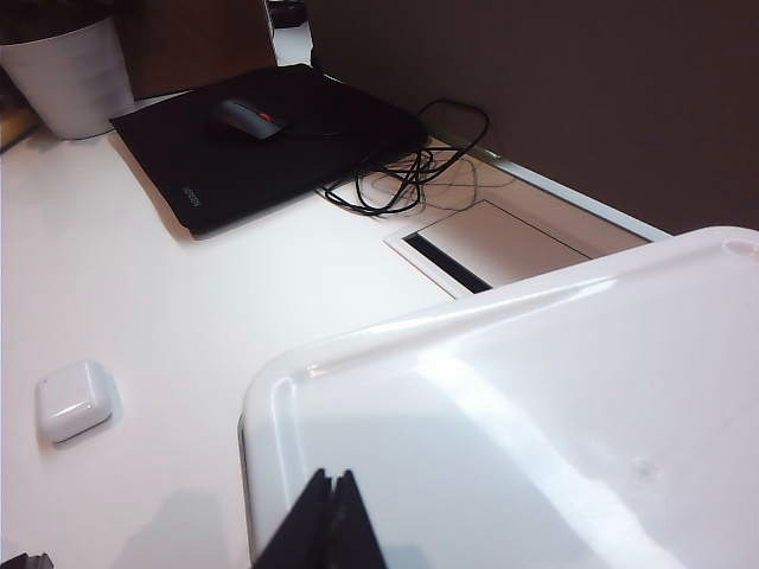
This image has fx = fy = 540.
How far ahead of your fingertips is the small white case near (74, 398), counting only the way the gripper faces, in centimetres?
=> About 19.1 cm
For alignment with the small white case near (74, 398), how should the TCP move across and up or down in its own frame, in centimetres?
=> 19.5 cm left, 16.3 cm down
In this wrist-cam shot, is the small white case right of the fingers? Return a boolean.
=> False
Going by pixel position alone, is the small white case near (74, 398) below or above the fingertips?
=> Above
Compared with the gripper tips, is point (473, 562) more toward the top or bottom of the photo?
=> Bottom
